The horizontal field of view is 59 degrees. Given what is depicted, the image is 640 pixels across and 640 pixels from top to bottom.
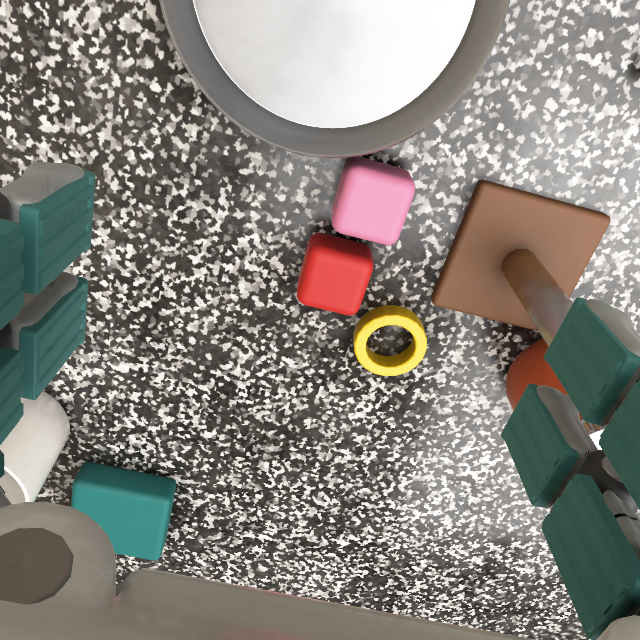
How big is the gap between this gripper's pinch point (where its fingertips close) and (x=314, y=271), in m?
0.249

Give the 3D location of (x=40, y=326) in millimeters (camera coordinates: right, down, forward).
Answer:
(-60, 1, 123)

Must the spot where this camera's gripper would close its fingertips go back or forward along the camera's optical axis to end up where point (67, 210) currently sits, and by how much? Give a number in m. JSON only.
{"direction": "back", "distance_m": 0.030}

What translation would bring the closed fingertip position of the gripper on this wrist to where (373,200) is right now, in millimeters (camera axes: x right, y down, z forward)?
(34, -77, 220)

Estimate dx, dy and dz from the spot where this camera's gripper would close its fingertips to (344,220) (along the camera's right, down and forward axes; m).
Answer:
(0.016, -0.066, 0.228)

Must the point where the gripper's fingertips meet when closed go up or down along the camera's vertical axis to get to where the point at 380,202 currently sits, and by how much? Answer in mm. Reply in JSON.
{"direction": "up", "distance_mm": 76}

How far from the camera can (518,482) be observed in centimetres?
54.3

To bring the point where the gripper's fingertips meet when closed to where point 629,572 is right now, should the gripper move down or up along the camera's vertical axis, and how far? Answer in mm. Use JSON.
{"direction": "down", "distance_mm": 48}

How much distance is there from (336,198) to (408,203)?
0.049 metres

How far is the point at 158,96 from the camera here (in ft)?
1.233

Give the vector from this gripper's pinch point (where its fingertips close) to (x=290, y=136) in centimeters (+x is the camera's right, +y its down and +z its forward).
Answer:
(-2.0, -11.9, 21.9)

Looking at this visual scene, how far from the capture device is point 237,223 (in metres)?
0.419

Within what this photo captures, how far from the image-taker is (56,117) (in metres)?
0.384

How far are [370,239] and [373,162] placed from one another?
51mm

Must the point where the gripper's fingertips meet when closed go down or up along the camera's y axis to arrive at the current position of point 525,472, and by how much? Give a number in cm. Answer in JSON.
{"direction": "down", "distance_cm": 4.0}

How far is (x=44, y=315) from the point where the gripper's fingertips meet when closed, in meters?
0.066

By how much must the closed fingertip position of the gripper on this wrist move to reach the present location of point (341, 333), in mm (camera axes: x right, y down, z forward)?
(17, 12, 315)

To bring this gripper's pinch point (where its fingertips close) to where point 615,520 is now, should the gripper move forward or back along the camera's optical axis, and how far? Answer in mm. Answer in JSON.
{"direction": "back", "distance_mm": 31}

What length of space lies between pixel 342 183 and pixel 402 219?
0.046m

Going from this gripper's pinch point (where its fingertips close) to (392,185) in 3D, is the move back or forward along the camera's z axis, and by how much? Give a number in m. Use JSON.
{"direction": "forward", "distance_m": 0.216}
